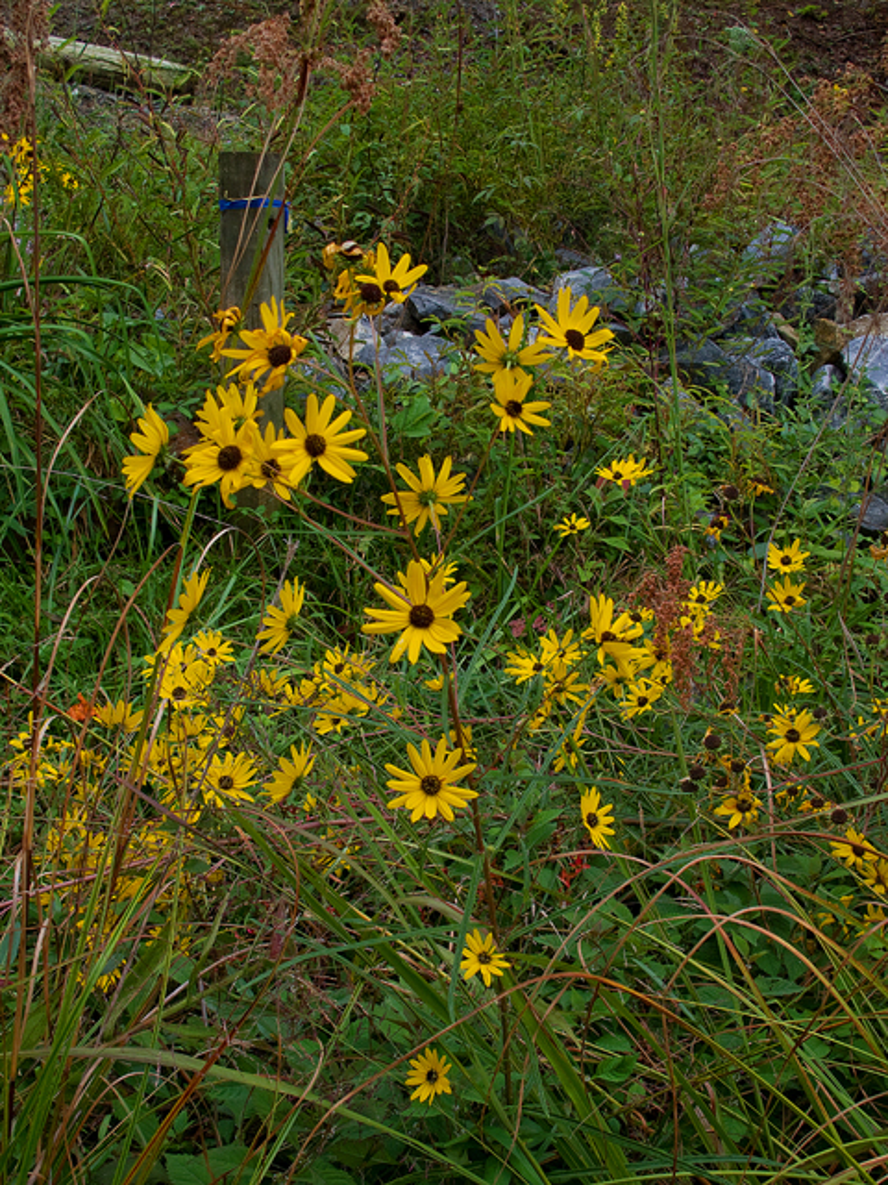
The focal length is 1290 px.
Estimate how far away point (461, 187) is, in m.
2.407
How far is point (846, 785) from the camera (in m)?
1.291
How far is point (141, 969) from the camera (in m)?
1.018
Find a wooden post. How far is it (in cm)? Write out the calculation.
Location: (252, 245)
Edges: (245, 152), (263, 426)
Size in the image = √((263 - 245)² + (426 - 152)²) = 275 px
True size ≈ 35.7 cm
Depth = focal length · true size / size in the image = 1290 · 35.7 / 275 = 167.5 cm
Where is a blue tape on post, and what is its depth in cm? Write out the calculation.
Location: (258, 206)
Edges: (219, 199), (289, 212)
Size in the image = √((289 - 219)² + (212 - 199)²) = 71 px
True size ≈ 9.3 cm
Depth = focal length · true size / size in the image = 1290 · 9.3 / 71 = 169.0 cm
